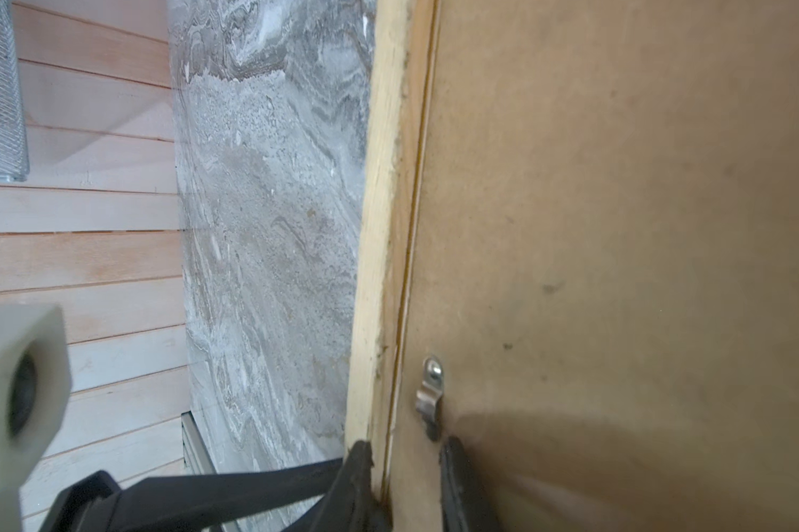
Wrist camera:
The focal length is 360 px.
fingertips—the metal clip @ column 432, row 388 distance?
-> 1.9 cm
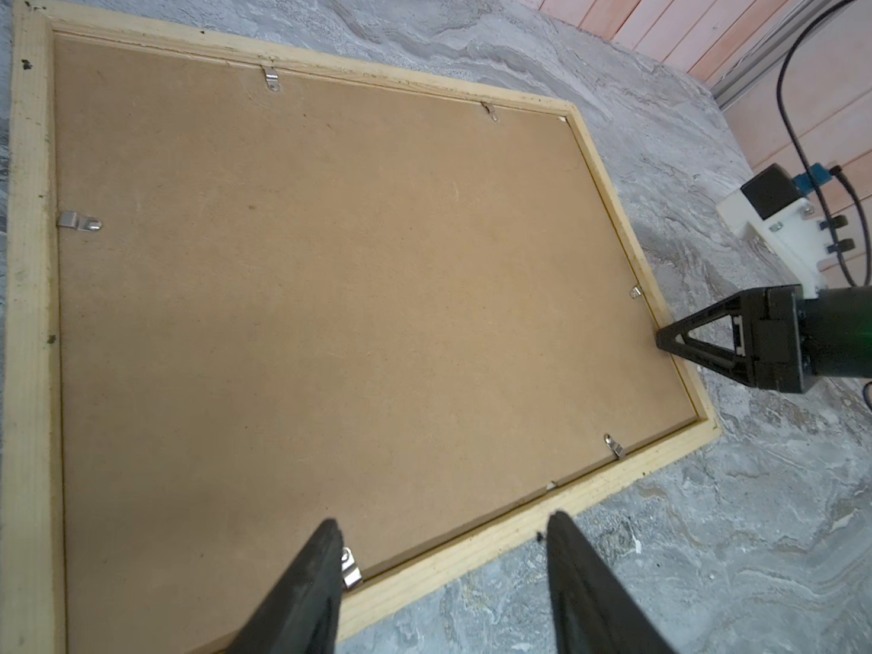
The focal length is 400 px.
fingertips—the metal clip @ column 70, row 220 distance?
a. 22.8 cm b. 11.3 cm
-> a
